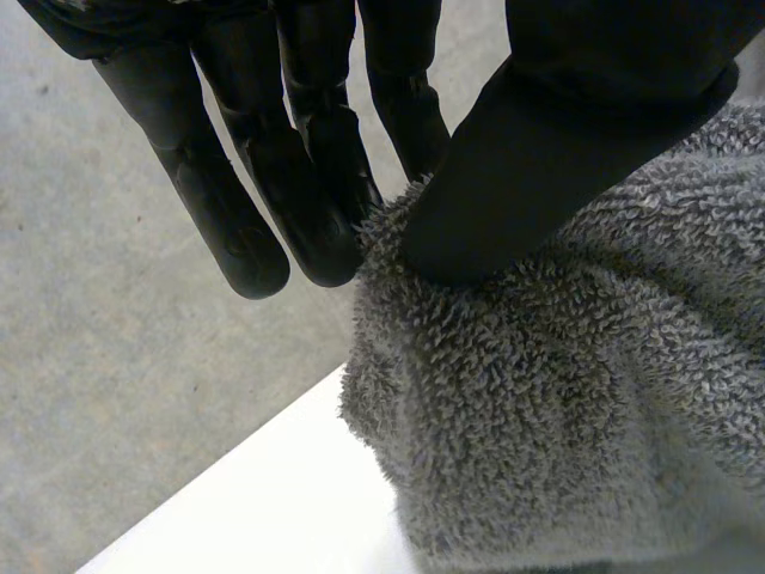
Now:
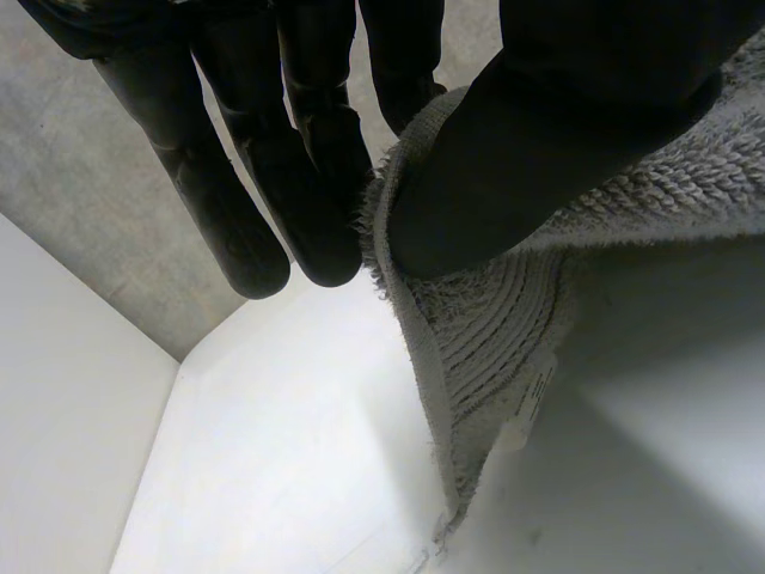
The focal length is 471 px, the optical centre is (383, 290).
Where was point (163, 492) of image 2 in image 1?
out of view
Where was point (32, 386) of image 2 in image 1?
out of view
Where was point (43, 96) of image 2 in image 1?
out of view
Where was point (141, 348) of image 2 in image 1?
out of view
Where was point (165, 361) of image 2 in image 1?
out of view
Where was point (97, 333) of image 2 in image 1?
out of view
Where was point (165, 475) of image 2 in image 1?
out of view
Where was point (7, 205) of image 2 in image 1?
out of view
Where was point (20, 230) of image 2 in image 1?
out of view
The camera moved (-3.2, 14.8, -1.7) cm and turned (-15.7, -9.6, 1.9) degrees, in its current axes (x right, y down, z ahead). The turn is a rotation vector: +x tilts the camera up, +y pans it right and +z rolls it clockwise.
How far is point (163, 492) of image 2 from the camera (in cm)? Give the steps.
Same point in image 1: out of view, so can't triangulate
Depth ≈ 42.5 cm
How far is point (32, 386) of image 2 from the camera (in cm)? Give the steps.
Same point in image 1: out of view, so can't triangulate
Depth ≈ 45.4 cm
